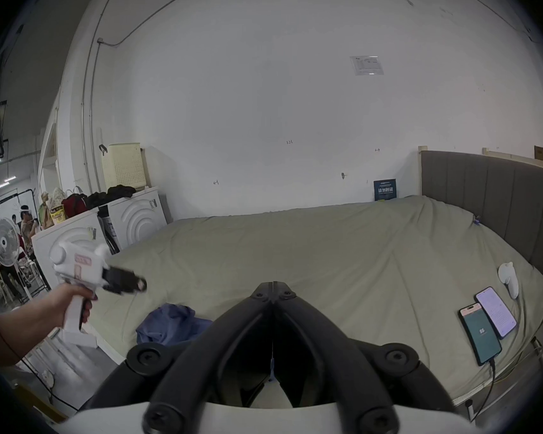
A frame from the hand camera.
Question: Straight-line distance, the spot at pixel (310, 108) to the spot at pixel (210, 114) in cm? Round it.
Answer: 78 cm

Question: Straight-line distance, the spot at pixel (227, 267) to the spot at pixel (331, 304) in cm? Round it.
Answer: 40 cm

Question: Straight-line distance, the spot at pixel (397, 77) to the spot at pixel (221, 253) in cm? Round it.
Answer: 163 cm

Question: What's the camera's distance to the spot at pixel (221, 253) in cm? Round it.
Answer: 78 cm from the camera.

